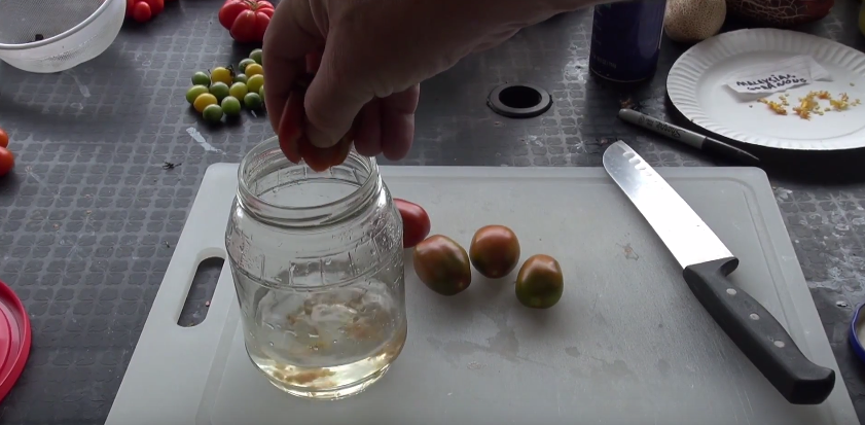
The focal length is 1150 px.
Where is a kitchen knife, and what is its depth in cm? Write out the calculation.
Pixel: (715, 281)
Endpoints: (610, 145), (816, 402)
Apparent size = √((816 - 610)² + (402 - 145)²) = 329 px
True size ≈ 19.6 cm
Distance = focal length · true size / apparent size = 1150 · 19.6 / 329 = 68.5 cm
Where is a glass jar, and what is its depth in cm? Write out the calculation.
Pixel: (318, 272)
Endpoints: (275, 138), (340, 397)
Apparent size = √((340 - 275)² + (397 - 138)²) = 267 px
True size ≈ 15.3 cm
Distance = focal length · true size / apparent size = 1150 · 15.3 / 267 = 65.9 cm
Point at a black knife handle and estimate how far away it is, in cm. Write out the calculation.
Pixel: (758, 333)
Endpoints: (693, 266), (822, 401)
Apparent size = √((822 - 693)² + (401 - 266)²) = 187 px
True size ≈ 10.6 cm
Distance = focal length · true size / apparent size = 1150 · 10.6 / 187 = 65.2 cm
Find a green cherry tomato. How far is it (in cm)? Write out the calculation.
Pixel: (540, 282)
Endpoints: (534, 308), (545, 255)
Apparent size = √((545 - 534)² + (308 - 255)²) = 54 px
True size ≈ 3.2 cm
Distance = focal length · true size / apparent size = 1150 · 3.2 / 54 = 68.1 cm
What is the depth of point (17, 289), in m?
0.739
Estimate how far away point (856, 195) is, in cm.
79.6
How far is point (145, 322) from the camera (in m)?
0.711
